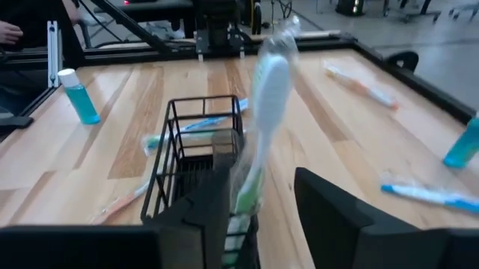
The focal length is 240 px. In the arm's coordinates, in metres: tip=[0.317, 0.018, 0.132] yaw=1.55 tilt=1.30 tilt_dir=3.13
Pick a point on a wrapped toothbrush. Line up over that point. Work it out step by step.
Wrapped toothbrush: at (263, 97)
Going straight down, the gripper lands: below the picture
Error right in the picture ≈ 0.001 m
Error up in the picture ≈ 0.012 m
Picture right, in the arm's axes = (cos(yaw), sin(yaw)) = (cos(1.55), sin(1.55)) = (0.021, 1.000)
Picture up, in the arm's axes = (-sin(yaw), cos(yaw)) = (-1.000, 0.021)
Move = error right × picture right + error up × picture up = 0.001 × (0.021, 1.000) + 0.012 × (-1.000, 0.021) = (-0.012, 0.001) m
Goal = tip + move = (0.317, 0.018) + (-0.012, 0.001) = (0.305, 0.019) m
Length of the move = √((-0.012)² + 0.001²) = 0.012 m
Lined up to begin with (within 0.02 m)? 0.012 < 0.02, so yes
